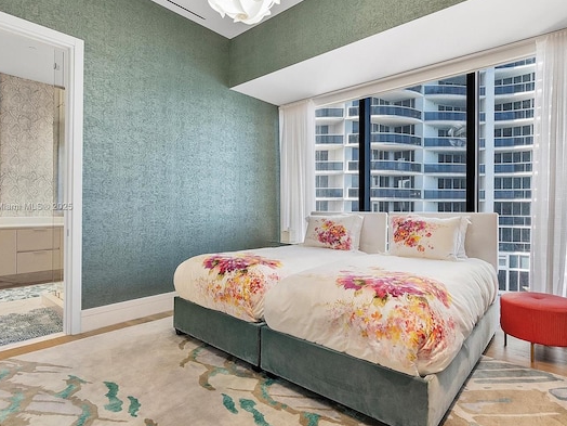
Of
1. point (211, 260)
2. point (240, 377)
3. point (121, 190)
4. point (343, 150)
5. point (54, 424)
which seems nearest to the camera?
point (54, 424)

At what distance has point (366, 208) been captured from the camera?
4358 mm

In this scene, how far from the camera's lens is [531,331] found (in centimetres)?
234

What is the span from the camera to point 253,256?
8.90 ft

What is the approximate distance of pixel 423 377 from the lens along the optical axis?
1.54 m

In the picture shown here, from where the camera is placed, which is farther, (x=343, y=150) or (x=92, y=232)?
(x=343, y=150)

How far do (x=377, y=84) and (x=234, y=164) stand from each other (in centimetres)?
200

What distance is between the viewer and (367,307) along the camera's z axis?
1.68m

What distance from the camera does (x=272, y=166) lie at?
16.0 feet

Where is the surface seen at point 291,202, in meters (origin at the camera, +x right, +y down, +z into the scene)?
(0.11, -0.15, 4.76)

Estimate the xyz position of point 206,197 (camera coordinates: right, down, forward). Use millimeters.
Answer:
(-921, -182, 4016)

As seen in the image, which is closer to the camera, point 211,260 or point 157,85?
point 211,260

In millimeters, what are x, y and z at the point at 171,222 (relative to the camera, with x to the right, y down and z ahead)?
(-1212, 104, 3653)

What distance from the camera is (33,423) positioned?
1.69m

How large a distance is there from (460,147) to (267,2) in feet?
8.48

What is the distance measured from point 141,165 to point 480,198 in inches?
137

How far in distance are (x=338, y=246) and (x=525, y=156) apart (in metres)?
2.04

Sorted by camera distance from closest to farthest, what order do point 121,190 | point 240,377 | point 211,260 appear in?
point 240,377 → point 211,260 → point 121,190

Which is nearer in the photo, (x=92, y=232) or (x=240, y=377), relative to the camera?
(x=240, y=377)

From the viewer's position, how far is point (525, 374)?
7.29 ft

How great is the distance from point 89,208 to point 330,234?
232 centimetres

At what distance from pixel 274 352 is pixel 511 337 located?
2122 millimetres

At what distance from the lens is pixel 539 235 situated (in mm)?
2916
